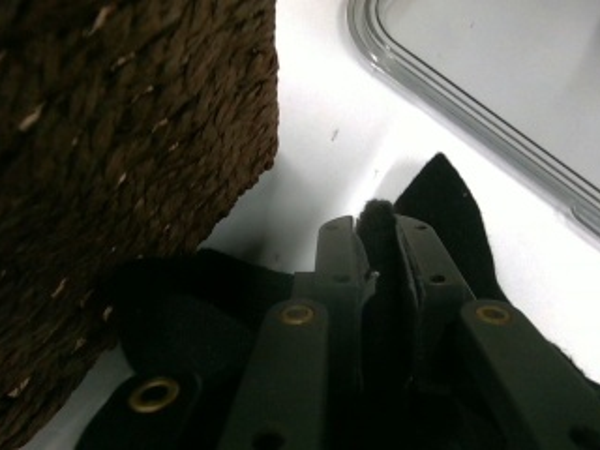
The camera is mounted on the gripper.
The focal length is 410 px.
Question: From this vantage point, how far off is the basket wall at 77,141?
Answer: Around 63 millimetres.

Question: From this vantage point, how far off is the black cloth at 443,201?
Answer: Around 139 millimetres.

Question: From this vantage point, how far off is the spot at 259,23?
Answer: Around 84 millimetres.

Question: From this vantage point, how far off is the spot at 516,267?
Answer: Around 148 millimetres.

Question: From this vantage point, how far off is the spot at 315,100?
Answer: Around 162 millimetres.

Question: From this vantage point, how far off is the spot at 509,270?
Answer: Around 148 millimetres.

